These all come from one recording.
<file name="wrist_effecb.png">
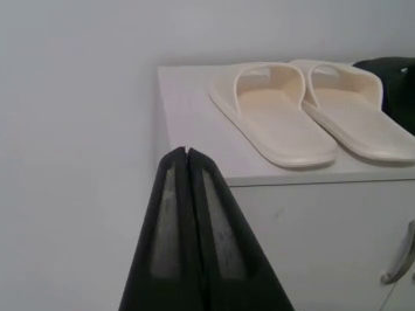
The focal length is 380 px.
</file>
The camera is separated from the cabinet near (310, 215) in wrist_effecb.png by 35.2 cm.
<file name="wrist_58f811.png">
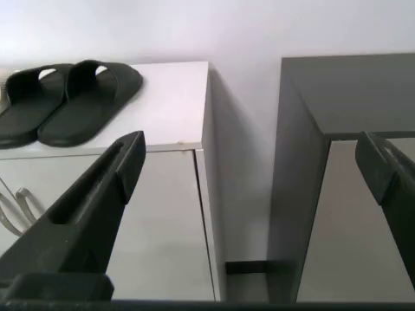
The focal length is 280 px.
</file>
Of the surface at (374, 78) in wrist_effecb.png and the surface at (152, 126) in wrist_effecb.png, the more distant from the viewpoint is the surface at (152, 126) in wrist_effecb.png.
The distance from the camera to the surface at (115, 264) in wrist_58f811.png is 51.3 cm.
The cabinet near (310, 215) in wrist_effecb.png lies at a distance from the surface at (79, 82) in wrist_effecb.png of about 35.7 cm.
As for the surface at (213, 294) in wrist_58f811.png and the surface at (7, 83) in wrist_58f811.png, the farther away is the surface at (213, 294) in wrist_58f811.png.
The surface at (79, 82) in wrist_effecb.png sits 52.1 cm from the camera.
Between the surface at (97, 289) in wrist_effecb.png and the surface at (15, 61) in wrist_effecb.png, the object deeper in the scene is the surface at (97, 289) in wrist_effecb.png.
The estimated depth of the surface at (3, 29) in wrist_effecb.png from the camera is 46.7 cm.
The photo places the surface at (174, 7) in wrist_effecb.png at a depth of 50.5 cm.
